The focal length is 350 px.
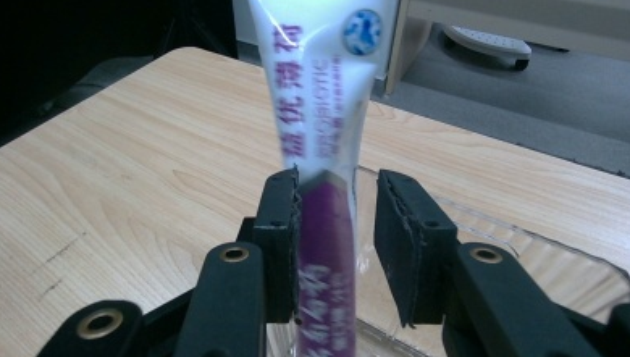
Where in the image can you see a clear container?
(532, 252)

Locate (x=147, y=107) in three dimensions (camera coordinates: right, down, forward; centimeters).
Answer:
(-17.4, -7.4, 36.0)

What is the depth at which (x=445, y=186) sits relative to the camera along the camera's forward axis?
29.2 cm

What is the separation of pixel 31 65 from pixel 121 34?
0.316 m

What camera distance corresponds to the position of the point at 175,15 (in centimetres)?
119.3

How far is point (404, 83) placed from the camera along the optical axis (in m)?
1.496

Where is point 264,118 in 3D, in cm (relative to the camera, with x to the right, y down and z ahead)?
(-5.1, -6.0, 35.0)

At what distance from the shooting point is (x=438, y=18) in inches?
45.80

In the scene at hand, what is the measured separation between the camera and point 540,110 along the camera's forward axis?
4.508 feet

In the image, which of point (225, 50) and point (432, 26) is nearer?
point (225, 50)

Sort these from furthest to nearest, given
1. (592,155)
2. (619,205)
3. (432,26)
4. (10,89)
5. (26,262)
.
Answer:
(432,26) > (592,155) > (10,89) > (619,205) > (26,262)

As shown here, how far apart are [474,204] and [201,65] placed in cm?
33.8

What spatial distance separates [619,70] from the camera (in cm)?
159.9

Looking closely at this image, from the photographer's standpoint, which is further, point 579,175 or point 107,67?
point 107,67

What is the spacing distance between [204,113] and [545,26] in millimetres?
1115

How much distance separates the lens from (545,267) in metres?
0.124

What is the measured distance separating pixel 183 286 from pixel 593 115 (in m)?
1.647

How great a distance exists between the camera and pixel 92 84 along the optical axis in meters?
1.341
